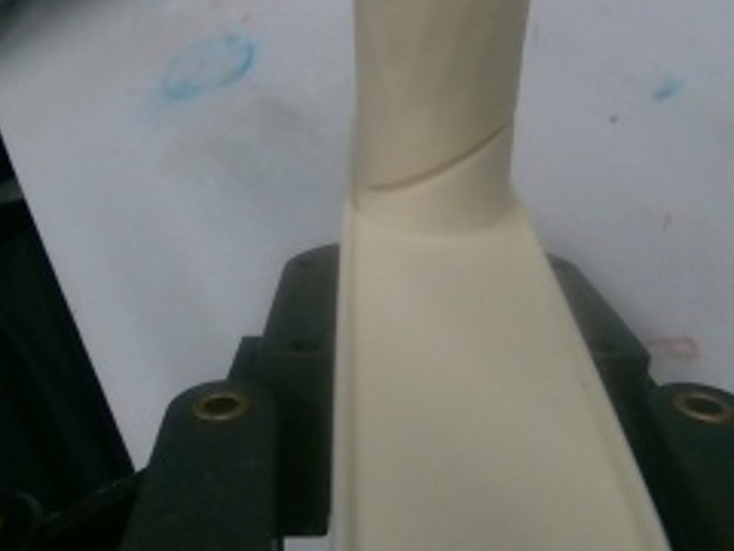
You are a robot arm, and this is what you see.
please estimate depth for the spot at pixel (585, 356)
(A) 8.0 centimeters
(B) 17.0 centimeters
(A) 8.0 centimeters
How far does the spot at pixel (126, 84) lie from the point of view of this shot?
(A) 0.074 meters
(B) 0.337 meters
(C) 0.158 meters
(B) 0.337 meters
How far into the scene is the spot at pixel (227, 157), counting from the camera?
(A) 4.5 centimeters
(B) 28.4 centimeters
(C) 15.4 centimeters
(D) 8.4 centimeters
(B) 28.4 centimeters
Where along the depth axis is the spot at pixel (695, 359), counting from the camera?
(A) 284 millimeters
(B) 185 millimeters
(B) 185 millimeters
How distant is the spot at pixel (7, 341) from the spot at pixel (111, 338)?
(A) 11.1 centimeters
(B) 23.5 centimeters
(A) 11.1 centimeters
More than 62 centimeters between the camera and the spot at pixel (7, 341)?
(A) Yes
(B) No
(B) No
